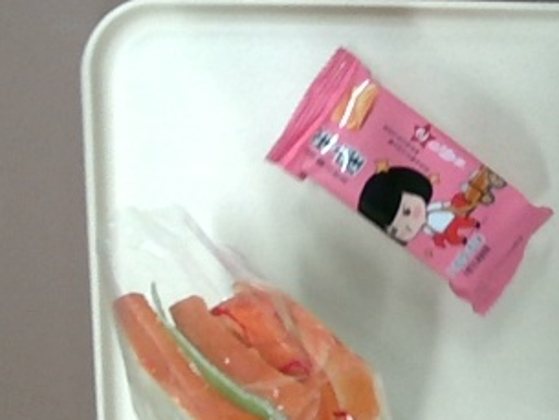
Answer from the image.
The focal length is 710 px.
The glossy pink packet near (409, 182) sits 11.8 in from the camera.
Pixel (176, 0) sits 13.1 in from the camera.
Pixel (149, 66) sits 13.4 in from the camera.
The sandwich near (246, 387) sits 6.4 in from the camera.
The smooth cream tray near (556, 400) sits 13.2 in from the camera.
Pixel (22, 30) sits 13.7 in from the camera.
